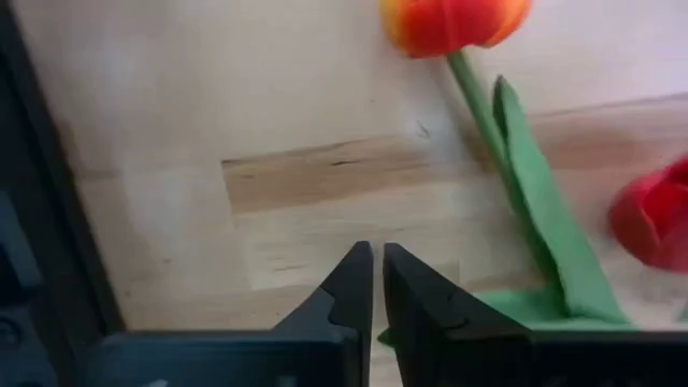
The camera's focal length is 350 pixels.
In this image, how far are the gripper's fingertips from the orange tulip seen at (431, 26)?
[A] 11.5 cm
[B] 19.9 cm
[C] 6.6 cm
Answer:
C
